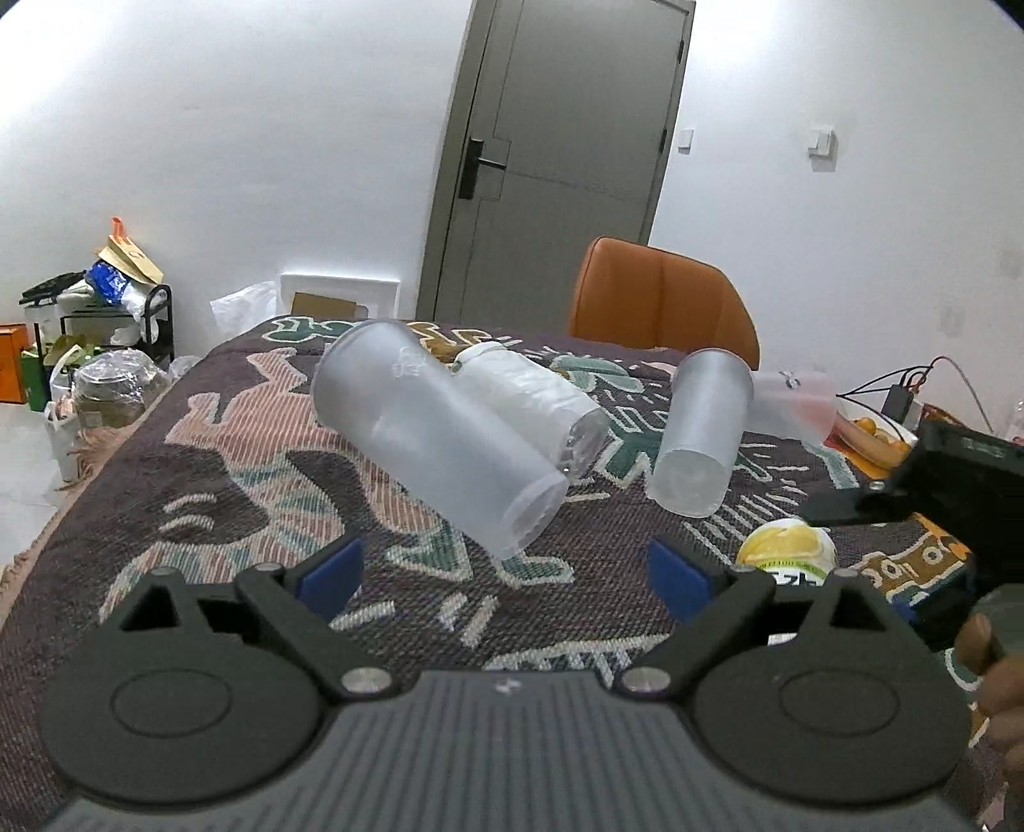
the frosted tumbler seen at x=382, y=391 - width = 62 mm
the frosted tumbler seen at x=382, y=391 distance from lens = 255 mm
